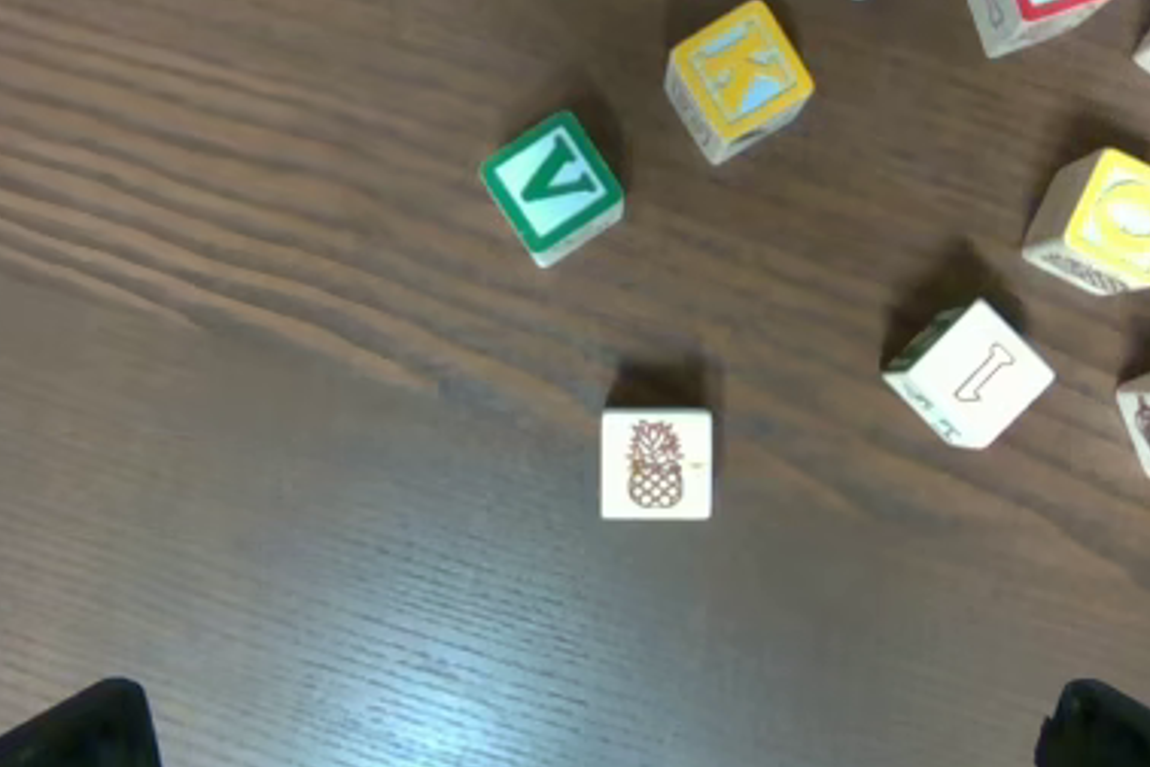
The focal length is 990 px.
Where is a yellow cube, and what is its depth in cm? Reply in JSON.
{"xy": [737, 74], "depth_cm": 27.0}
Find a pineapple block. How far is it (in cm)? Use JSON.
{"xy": [655, 485], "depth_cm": 27.2}
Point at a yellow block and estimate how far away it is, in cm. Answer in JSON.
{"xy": [1136, 205], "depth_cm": 26.9}
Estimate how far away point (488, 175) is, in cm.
27.2
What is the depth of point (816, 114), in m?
0.301
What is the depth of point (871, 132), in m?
0.300
